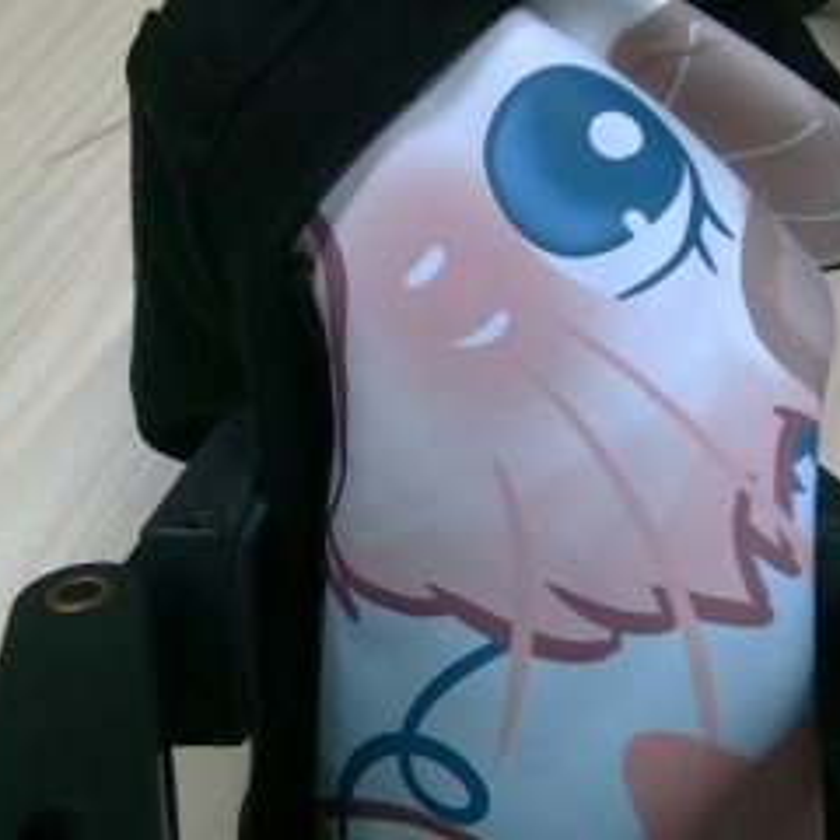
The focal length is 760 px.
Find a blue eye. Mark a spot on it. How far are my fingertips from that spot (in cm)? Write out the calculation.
Where the fingertips would meet: at (488, 470), depth ≈ 11.4 cm
Blue eye: at (589, 173), depth ≈ 6.2 cm
Ahead = object depth − fingertip depth = 6.2 − 11.4 = -5.2 cm
Right of the fingertips ≈ 0.4 cm
Down from the fingertips ≈ -2.8 cm
Straight-line distance = √(ahead² + right² + down²) = √((-5.2)² + 0.4² + (-2.8)²) = 5.9 cm
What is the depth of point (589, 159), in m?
0.06
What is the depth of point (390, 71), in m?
0.06
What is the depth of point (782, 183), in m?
0.08
